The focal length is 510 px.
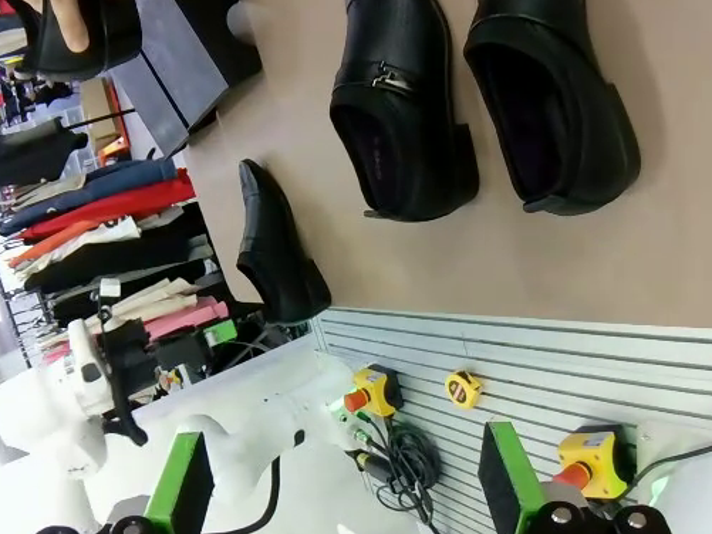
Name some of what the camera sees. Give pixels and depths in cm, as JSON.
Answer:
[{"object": "stand", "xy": [188, 47], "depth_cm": 68.9}]

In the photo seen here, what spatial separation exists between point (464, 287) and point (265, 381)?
1.74 metres

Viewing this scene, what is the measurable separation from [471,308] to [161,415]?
5.570 ft

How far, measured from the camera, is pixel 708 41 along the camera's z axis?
0.803 feet

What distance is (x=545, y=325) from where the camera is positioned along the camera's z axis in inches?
24.56

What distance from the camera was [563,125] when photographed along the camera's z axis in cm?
33.2

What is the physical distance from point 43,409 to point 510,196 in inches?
22.81

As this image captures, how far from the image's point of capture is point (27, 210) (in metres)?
1.64

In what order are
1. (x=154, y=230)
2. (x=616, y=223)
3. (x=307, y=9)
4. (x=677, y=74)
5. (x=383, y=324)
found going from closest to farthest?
(x=677, y=74) < (x=616, y=223) < (x=307, y=9) < (x=383, y=324) < (x=154, y=230)

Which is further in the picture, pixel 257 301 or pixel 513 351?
pixel 257 301

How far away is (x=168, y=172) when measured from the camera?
190.9 centimetres

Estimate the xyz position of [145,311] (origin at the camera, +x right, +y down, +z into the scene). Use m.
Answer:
(-0.816, 0.170, 1.885)

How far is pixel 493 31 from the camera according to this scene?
274mm

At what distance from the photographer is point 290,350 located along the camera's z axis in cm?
234.4

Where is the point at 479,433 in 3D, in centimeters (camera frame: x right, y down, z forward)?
(20.8, 27.6, 81.2)

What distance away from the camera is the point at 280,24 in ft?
2.05

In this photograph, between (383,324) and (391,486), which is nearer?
(383,324)

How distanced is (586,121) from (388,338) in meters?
0.72
